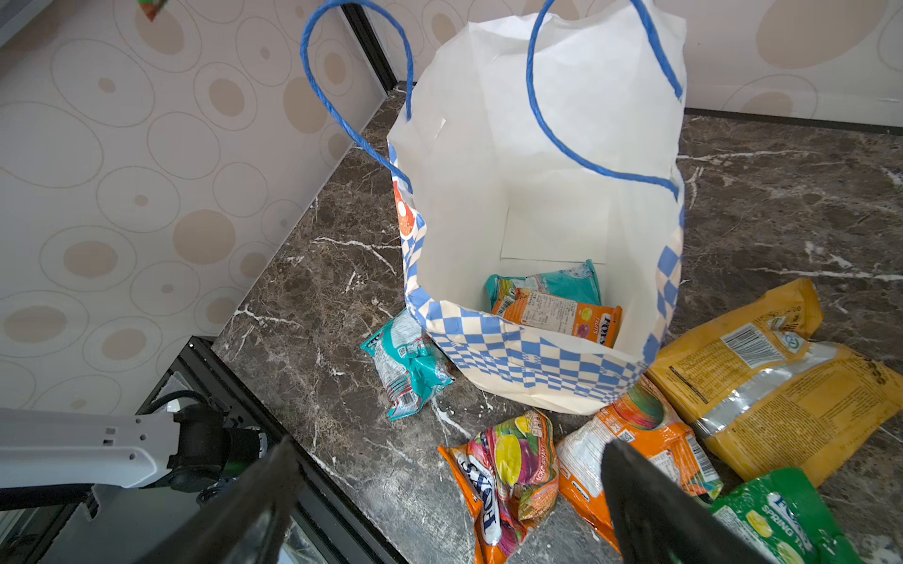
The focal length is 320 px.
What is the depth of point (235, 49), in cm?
56.6
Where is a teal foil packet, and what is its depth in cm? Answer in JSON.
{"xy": [412, 363], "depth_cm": 42.0}
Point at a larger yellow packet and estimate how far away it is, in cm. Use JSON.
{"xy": [782, 400], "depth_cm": 30.1}
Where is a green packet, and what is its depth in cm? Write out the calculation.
Location: (572, 283)
Edges: (489, 298), (598, 282)
Size in the image = √((598 - 489)² + (298 - 282)²) = 110 px
Physical size ≈ 14.3 cm
Depth = focal length · physical size / size in the image = 320 · 14.3 / 110 = 41.6 cm
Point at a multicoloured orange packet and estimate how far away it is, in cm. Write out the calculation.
Location: (506, 465)
Edges: (466, 502), (557, 473)
Size in the image = √((557 - 466)² + (502 - 473)²) = 96 px
Physical size ≈ 10.2 cm
Depth = focal length · physical size / size in the image = 320 · 10.2 / 96 = 34.0 cm
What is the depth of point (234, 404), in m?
0.549
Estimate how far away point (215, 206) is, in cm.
61.7
